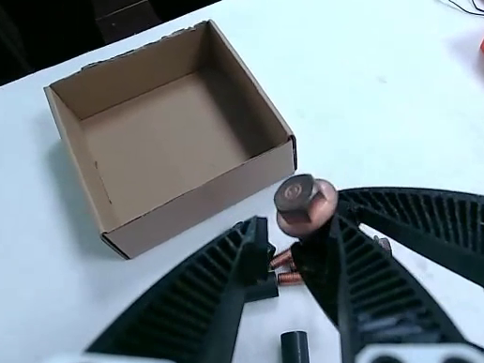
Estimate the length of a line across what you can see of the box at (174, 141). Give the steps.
Actual size ≈ 15.9 cm
Edge pixels: (130, 52), (212, 215)
Apparent size = √((212 − 130)² + (215 − 52)²) = 182 px
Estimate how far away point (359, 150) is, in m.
0.364
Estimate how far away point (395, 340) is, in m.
0.082
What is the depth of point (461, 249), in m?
0.128
